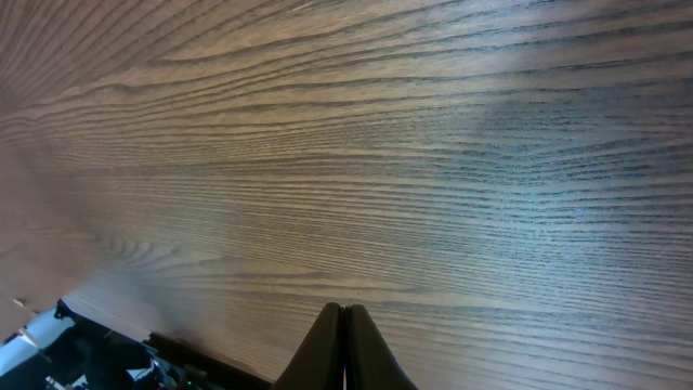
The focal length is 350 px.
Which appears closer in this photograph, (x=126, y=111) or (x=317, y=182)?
(x=317, y=182)

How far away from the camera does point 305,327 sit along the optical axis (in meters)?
0.307

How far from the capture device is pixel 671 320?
15.1 centimetres

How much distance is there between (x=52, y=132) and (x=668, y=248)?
0.481m

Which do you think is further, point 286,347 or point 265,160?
point 286,347

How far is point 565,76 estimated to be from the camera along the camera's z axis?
0.407 ft

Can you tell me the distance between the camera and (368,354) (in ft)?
0.211

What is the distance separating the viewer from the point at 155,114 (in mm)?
252

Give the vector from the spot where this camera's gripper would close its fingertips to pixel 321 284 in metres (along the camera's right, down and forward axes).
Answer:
(-0.016, 0.033, 0.167)

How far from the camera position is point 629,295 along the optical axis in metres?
0.154

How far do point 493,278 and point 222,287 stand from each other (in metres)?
0.261

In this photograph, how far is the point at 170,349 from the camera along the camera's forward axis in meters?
0.535

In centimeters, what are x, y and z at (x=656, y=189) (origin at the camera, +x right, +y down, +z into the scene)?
(11.6, -0.2, 12.8)

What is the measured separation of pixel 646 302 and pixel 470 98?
0.118m

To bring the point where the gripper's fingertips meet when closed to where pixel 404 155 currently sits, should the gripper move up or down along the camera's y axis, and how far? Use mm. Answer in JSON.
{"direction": "up", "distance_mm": 53}

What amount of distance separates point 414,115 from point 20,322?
1.002 m

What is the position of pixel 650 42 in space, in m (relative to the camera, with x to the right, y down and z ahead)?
(0.096, -0.047, 0.109)

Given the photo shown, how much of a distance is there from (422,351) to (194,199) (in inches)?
8.30

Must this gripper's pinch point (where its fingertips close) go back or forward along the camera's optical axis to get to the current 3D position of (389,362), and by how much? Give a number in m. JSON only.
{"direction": "back", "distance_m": 0.033}

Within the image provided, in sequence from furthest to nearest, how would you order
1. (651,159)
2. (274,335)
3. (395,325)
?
(274,335)
(395,325)
(651,159)

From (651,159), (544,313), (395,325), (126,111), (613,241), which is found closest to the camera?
(651,159)

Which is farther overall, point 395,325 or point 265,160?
point 395,325

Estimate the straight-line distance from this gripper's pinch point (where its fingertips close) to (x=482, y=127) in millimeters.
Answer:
101

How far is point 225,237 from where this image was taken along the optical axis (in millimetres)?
294

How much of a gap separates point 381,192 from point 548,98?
3.52 inches

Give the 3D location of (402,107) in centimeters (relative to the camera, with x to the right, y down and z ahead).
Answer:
(2.7, -3.9, 16.0)

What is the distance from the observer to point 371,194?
194mm
